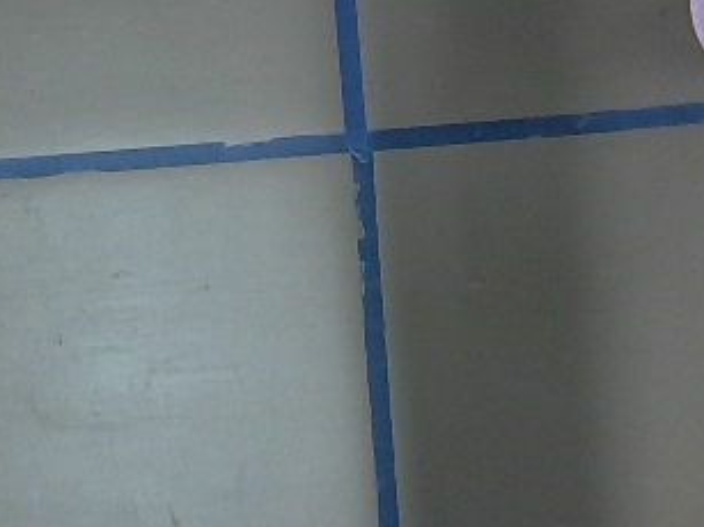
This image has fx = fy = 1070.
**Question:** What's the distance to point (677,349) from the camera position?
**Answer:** ~21.0 in.

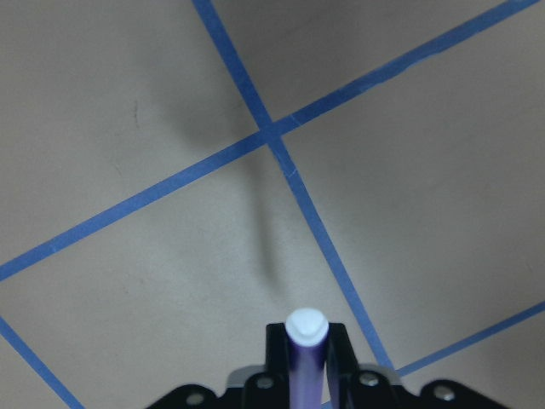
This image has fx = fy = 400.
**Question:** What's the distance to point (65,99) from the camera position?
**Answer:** ~9.8 in.

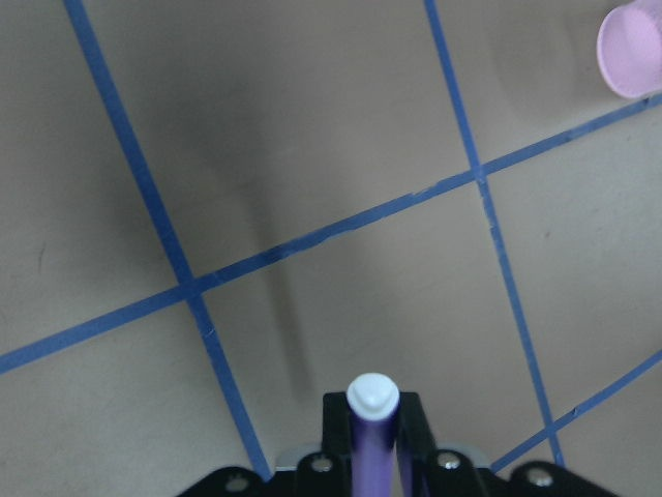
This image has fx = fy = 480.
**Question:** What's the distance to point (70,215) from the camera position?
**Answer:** ~11.4 in.

